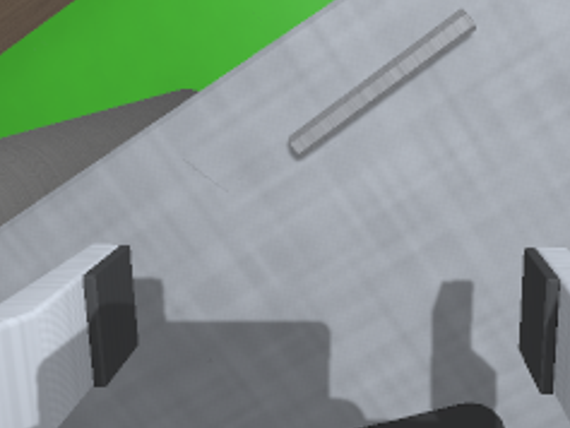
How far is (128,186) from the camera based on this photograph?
0.571ft

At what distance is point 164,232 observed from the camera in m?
0.177

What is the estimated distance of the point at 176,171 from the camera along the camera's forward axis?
170mm

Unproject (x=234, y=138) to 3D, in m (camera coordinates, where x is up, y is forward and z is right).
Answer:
(0.024, 0.163, -0.015)

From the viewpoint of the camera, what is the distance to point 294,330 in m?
0.182

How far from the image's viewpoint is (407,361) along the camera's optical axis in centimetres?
17.9

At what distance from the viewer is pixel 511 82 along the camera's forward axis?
0.473 ft

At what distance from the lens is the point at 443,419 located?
0.184 metres

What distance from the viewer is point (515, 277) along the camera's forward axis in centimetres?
16.4

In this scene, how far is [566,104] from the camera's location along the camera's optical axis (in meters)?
0.144
